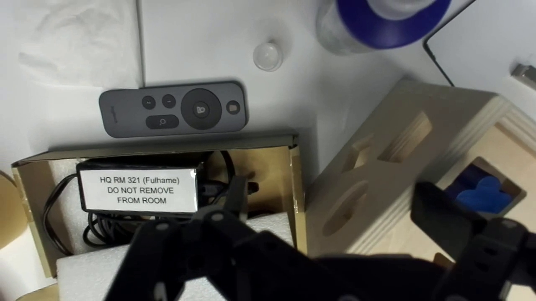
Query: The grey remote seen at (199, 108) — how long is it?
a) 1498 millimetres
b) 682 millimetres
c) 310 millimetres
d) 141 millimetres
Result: d)
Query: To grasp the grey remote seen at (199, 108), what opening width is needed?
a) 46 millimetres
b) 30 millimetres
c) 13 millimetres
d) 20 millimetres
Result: a)
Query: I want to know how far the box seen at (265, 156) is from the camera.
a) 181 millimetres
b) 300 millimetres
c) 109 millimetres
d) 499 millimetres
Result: b)
